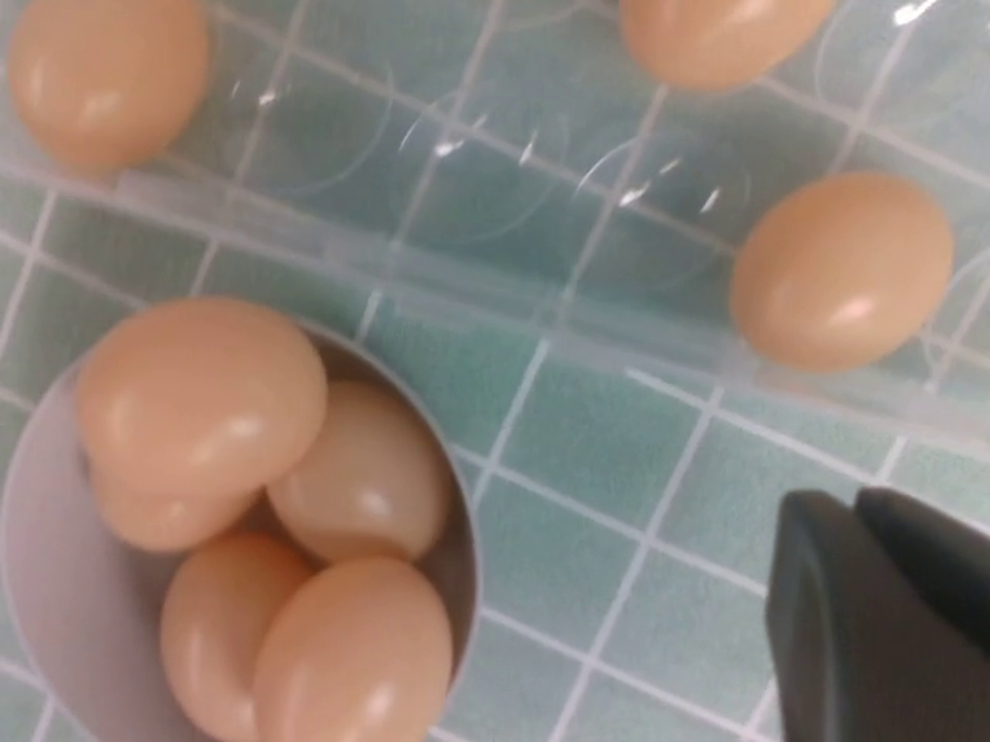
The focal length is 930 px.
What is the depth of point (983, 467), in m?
0.246
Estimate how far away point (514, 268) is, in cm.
25.2
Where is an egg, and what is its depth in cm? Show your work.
Location: (843, 271)
Opposite edges: (786, 198), (898, 346)
Apparent size = √((898 - 786)² + (346 - 198)²) = 186 px
Actual size ≈ 4.0 cm
Depth = focal length · actual size / apparent size = 930 · 4.0 / 186 = 20.0 cm
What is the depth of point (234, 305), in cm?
20.4
